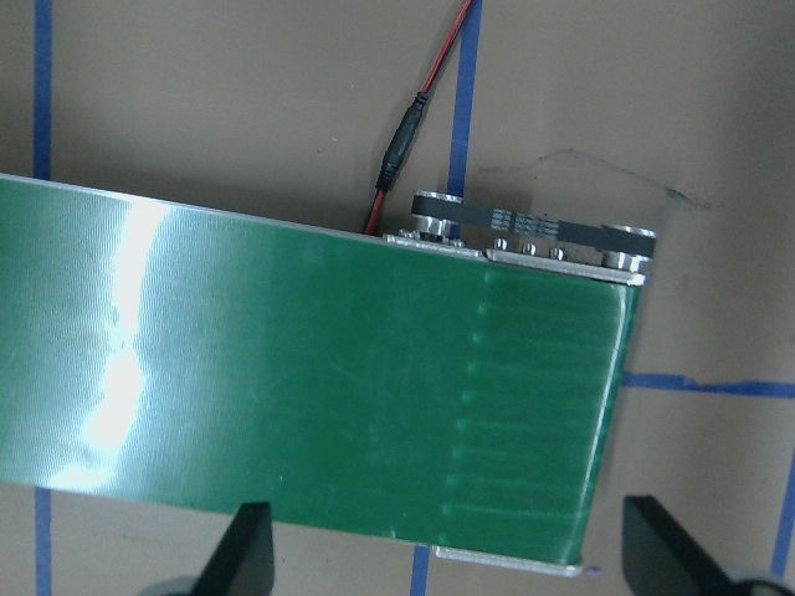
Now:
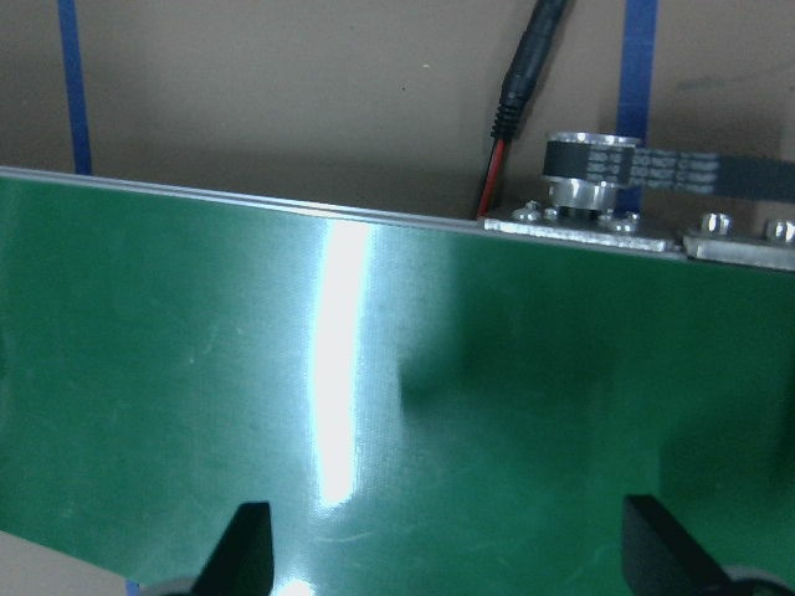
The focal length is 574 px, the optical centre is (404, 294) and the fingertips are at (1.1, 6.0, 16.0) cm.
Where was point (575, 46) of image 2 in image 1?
[425, 141]
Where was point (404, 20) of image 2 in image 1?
[321, 109]
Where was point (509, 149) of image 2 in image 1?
[386, 196]
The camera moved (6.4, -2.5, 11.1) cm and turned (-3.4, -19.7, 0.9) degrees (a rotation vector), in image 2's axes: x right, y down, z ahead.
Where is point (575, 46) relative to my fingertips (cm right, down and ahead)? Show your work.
Match in image 1: (425, 141)
Lens distortion: small
Corrected for the turn = (425, 141) rotated by (3.4, 19.7, -0.9) degrees = (633, 88)
Parallax in x = 633 − 575 = 58 px
Pixels from centre = 633 − 404 = 229 px
Depth = (focal length × move right − pixels from centre × move ahead) ÷ parallax = (574 × 6.4 − 229 × 11.1) ÷ 58 = (3673.6 − 2541.9) ÷ 58 = 1131.7 ÷ 58 = 19.5 cm
Right of the camera = (x − centre x) × depth ÷ focal length = (575 − 404) × 19.5 ÷ 574 = 5.8 cm
Down from the camera = (y − centre y) × depth ÷ focal length = (46 − 294) × 19.5 ÷ 574 = -8.4 cm
From the fingertips = (right, down, depth) − fingertips = (5.8, -8.4, 19.5) − (1.1, 6.0, 16.0) = (4.7, -14.4, 3.5) cm
Between the fingers? no
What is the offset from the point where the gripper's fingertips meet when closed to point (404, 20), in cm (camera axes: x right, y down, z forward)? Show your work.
Match in image 1: (321, 109)
Lens distortion: small
Corrected for the turn = (321, 109) rotated by (3.4, 19.7, -0.9) degrees = (518, 68)
Parallax in x = 518 − 404 = 114 px
Pixels from centre = 518 − 404 = 114 px
Depth = (focal length × move right − pixels from centre × move ahead) ÷ parallax = (574 × 6.4 − 114 × 11.1) ÷ 114 = (3673.6 − 1265.4) ÷ 114 = 2408.2 ÷ 114 = 21.1 cm
Right of the camera = (x − centre x) × depth ÷ focal length = (404 − 404) × 21.1 ÷ 574 = 0.0 cm
Down from the camera = (y − centre y) × depth ÷ focal length = (20 − 294) × 21.1 ÷ 574 = -10.1 cm
From the fingertips = (right, down, depth) − fingertips = (0.0, -10.1, 21.1) − (1.1, 6.0, 16.0) = (-1.1, -16.1, 5.1) cm
Between the fingers? no
